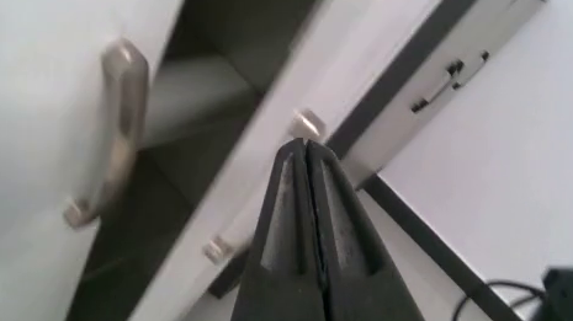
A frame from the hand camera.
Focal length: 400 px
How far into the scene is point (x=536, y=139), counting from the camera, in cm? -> It's roughly 107.8 cm from the lens.
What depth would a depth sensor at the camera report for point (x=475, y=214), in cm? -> I'd estimate 123.2 cm.
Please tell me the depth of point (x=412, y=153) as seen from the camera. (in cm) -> It's roughly 127.5 cm from the lens.
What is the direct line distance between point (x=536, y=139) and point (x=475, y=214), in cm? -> They're about 28.4 cm apart.
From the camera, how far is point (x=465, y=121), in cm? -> 116.0 cm or so.
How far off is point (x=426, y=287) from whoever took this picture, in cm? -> 125.1 cm.
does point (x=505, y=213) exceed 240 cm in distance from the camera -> No
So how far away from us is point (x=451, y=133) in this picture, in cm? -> I'd say 119.2 cm.
